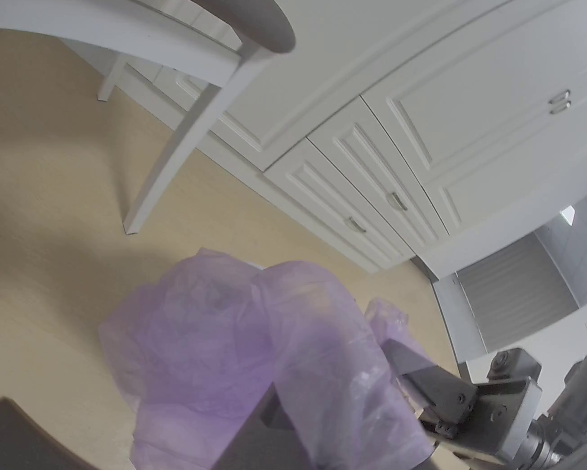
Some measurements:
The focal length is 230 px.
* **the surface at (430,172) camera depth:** 67.5 centimetres
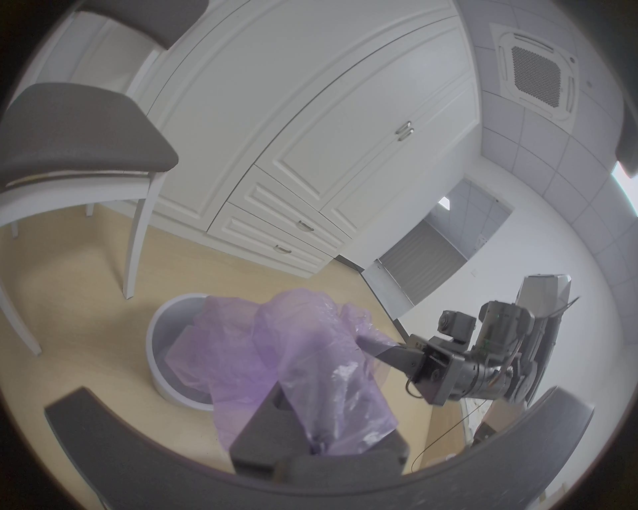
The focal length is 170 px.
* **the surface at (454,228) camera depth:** 458.8 centimetres
